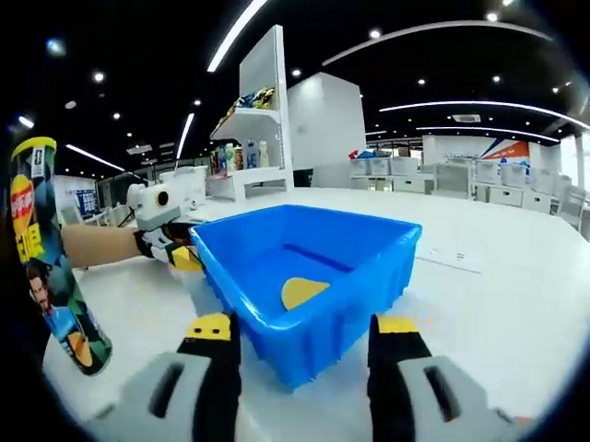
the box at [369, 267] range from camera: 0.11 metres
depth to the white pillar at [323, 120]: 2.70 metres
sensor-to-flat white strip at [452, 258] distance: 0.22 metres
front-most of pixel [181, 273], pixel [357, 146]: pixel [181, 273]
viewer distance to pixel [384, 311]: 0.15 metres
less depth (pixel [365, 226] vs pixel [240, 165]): pixel [365, 226]
